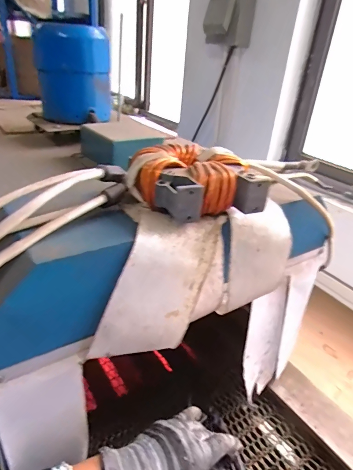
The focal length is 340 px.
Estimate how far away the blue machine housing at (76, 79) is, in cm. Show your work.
Opposite edges: (71, 23), (71, 124)
Physical size: about 16.2 cm
Apparent size = 124 - 23 = 101 px
Distance = focal length * physical size / apparent size = 340 * 16.2 / 101 = 54.5 cm
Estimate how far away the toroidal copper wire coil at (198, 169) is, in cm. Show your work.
Opposite edges: (127, 170), (236, 185)
Physical size: about 11.5 cm
Apparent size = sqrt((236 - 127)^2 + (185 - 170)^2) = 110 px
Distance = focal length * physical size / apparent size = 340 * 11.5 / 110 = 35.5 cm
